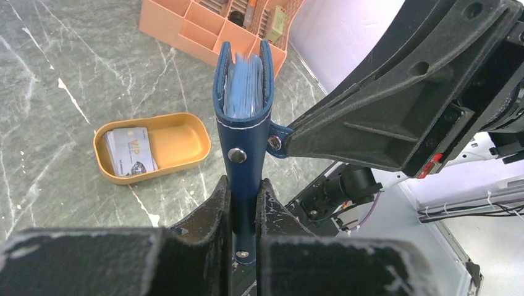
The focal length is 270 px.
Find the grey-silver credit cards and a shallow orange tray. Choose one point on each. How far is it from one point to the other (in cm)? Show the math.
Grey-silver credit cards: at (128, 150), depth ≈ 44.8 cm
Shallow orange tray: at (180, 139), depth ≈ 52.6 cm
Offset in the image plane ≈ 6.7 cm
Depth offset = 52.6 − 44.8 = 7.8 cm
Straight-line distance = √(offset in the image plane² + depth offset²) = √(6.7² + 7.8²) = 10.3 cm
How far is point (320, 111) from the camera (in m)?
0.148
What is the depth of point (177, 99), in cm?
56.1
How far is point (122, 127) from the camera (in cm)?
46.1
